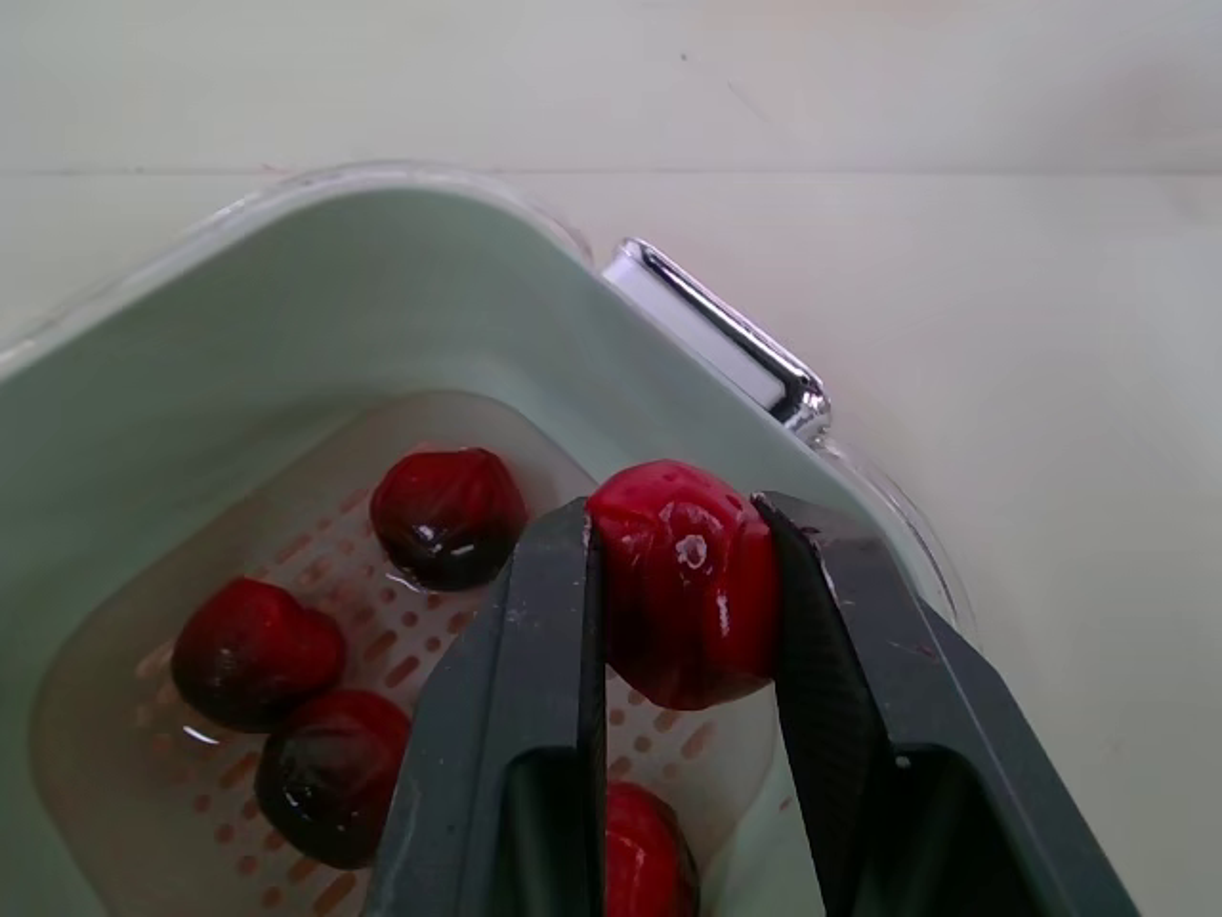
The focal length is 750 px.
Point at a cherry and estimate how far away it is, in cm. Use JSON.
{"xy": [682, 612], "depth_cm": 8.2}
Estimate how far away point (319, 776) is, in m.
0.134
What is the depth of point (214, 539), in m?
0.169
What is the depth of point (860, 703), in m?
0.061
